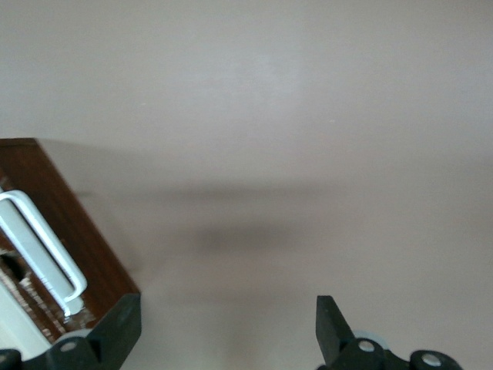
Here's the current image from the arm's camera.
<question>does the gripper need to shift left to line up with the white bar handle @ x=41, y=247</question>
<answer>Yes.</answer>
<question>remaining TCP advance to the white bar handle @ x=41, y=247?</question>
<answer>9.5 inches.</answer>
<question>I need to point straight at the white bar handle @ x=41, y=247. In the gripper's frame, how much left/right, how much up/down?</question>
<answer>10.7 inches to the left, 2.7 inches down.</answer>
